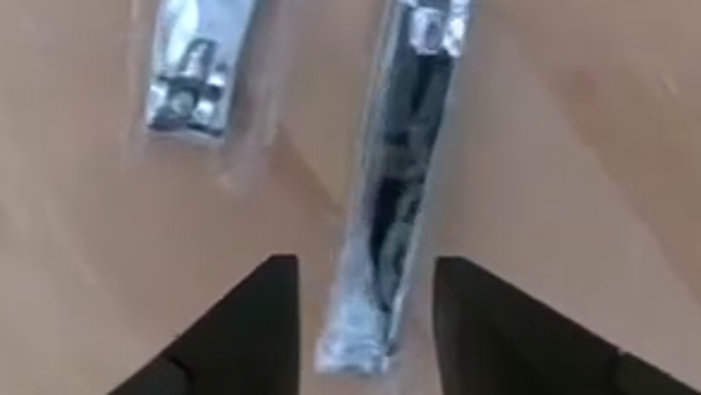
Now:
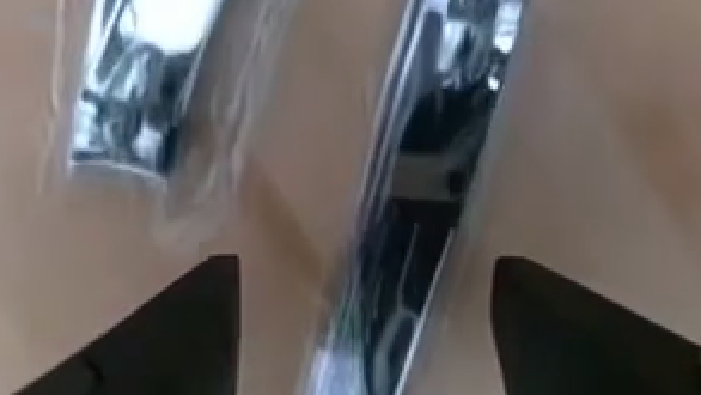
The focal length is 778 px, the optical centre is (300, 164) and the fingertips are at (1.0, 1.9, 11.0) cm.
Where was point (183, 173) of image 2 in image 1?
[231, 134]
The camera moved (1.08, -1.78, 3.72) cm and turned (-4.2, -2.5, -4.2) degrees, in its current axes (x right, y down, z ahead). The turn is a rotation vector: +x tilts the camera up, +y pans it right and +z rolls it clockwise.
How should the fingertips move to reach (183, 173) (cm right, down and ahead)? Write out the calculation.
Same point in image 1: (231, 134)
Lens distortion: small
Without the rotation = (231, 134) rotated by (4.2, 2.5, 4.2) degrees = (269, 73)
Parallax in y = 73 − 173 = -100 px
Pixels from centre = 73 − 164 = -91 px
Depth = (focal length × move down − pixels from centre × move ahead) / parallax = (778 × (-1.78) − (-91) × 3.72) / (-100) = (-1384.84 − (-338.52)) / (-100) = -1046.32 / (-100) = 10.5 cm
Right of the camera = (x − centre x) × depth / focal length = (183 − 300) × 10.5 / 778 = -1.6 cm
Down from the camera = (y − centre y) × depth / focal length = (173 − 164) × 10.5 / 778 = 0.1 cm
From the fingertips = (right, down, depth) − fingertips = (-1.6, 0.1, 10.5) − (1.0, 1.9, 11.0) = (-2.6, -1.8, -0.5) cm
Between the fingers? no
